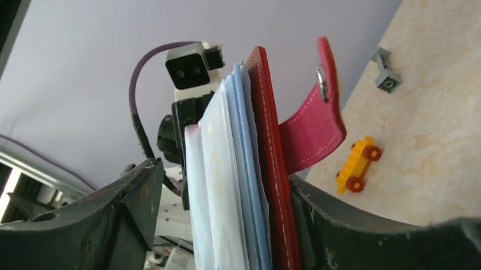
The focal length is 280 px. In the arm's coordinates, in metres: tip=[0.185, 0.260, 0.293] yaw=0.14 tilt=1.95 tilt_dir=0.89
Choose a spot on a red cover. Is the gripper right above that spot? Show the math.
Red cover: at (284, 241)
Where the gripper would land: below the picture
Error right in the picture ≈ -0.005 m
Error up in the picture ≈ -0.055 m (measured in the arm's xy plane; from this camera angle, the point appears above the landing spot)
Picture right, in the arm's axes = (cos(yaw), sin(yaw)) = (cos(0.14), sin(0.14)) = (0.990, 0.140)
Picture up, in the arm's axes = (-sin(yaw), cos(yaw)) = (-0.140, 0.990)
Move = error right * picture right + error up * picture up = -0.005 * (0.990, 0.140) + (-0.055) * (-0.140, 0.990) = (0.003, -0.055) m
New position = tip + move = (0.185, 0.260) + (0.003, -0.055) = (0.188, 0.205) m
Length of the move = sqrt(0.003^2 + (-0.055)^2) = 0.055 m
Lined up (within 0.02 m)? 0.055 >= 0.02, so no
